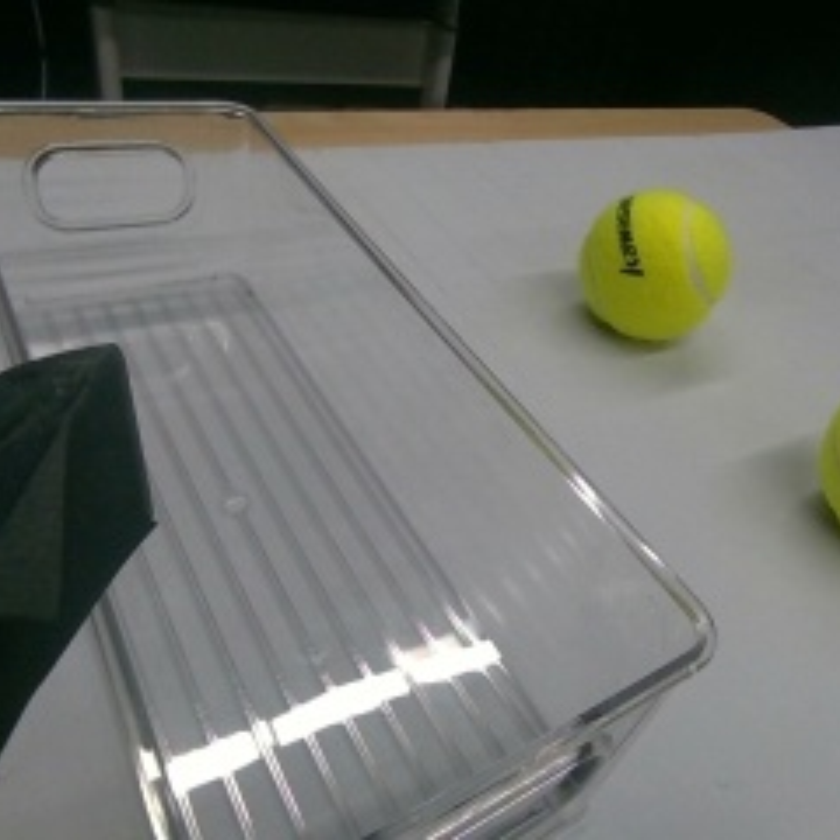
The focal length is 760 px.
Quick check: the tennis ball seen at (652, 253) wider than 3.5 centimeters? Yes
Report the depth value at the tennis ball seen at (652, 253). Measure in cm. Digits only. 31.8
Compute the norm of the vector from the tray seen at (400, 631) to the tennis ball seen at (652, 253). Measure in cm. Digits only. 19.0
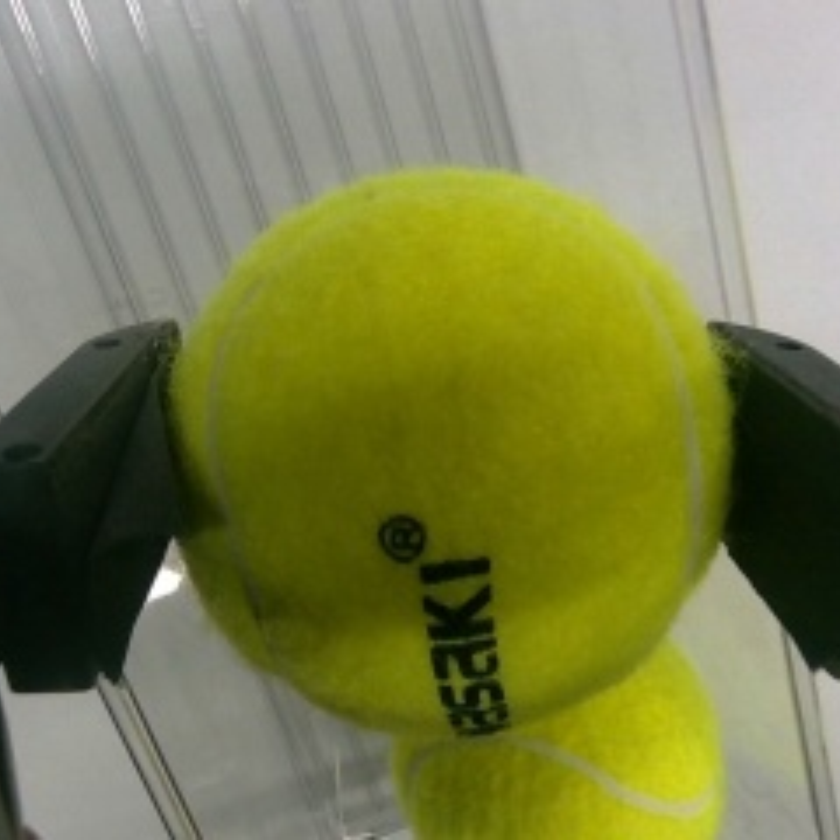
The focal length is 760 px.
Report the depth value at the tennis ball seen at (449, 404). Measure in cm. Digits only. 7.2
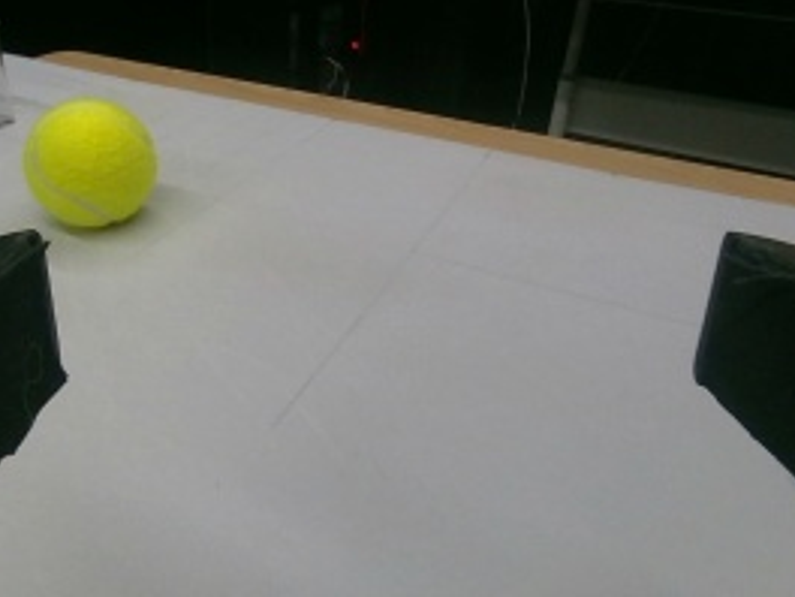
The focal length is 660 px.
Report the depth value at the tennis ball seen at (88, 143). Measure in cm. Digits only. 31.2
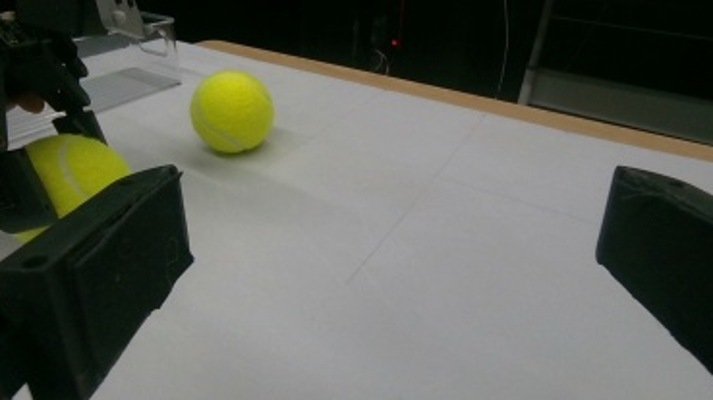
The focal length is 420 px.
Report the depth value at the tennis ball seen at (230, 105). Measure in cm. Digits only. 31.5
